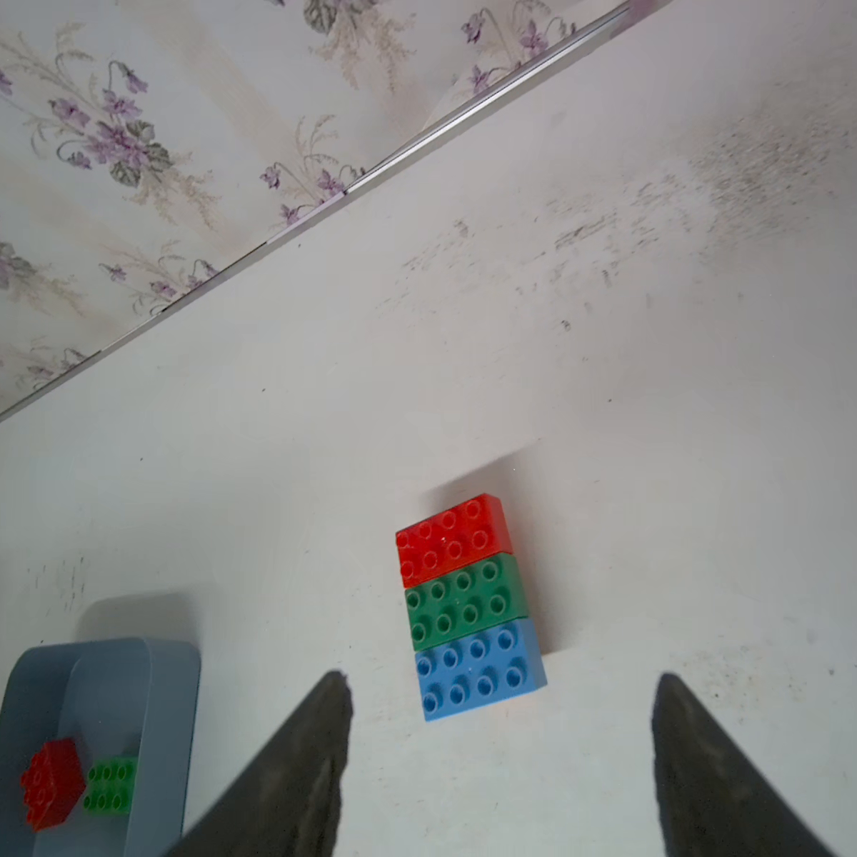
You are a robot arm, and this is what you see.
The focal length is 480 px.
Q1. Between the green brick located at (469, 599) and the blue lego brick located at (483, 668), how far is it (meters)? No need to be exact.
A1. 0.03 meters or so.

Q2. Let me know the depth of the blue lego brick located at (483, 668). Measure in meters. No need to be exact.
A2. I'd estimate 0.24 meters.

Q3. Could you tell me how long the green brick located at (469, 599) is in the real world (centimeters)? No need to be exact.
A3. around 7 centimeters

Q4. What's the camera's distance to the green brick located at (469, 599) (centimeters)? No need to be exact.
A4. Depth: 26 centimeters.

